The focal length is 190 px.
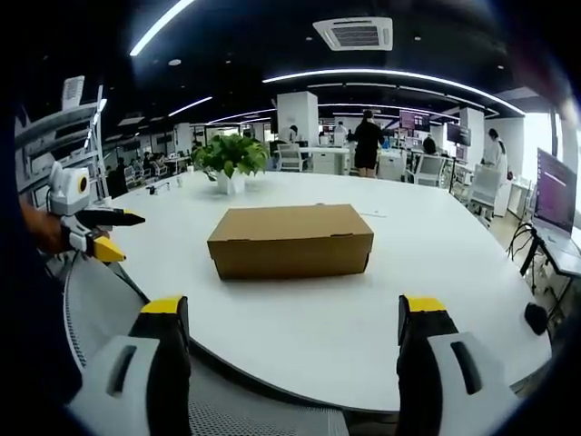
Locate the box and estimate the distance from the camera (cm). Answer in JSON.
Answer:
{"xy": [290, 240], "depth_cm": 31.7}

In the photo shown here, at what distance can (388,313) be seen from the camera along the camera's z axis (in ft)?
0.816

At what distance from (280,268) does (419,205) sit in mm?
673

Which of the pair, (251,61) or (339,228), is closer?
(339,228)

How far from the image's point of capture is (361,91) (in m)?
4.766

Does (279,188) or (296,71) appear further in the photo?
(296,71)

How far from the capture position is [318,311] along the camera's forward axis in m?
0.276

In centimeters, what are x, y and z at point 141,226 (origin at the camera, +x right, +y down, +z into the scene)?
(-60.2, 4.8, 59.4)

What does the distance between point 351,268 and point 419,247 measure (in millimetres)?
226

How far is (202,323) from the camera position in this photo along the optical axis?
248 millimetres

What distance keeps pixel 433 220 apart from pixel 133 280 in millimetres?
919

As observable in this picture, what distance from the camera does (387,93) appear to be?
450.0 cm

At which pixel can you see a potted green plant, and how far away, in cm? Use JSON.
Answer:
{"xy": [231, 156], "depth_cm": 80.7}

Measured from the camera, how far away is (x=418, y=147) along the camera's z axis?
108.27 inches

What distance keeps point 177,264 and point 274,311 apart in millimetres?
273

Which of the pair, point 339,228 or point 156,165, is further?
point 156,165

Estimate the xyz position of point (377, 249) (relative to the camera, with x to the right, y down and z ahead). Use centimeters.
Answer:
(20.8, 8.4, 42.4)

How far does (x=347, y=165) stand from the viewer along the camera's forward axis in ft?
10.923

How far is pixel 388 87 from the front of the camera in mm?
4072
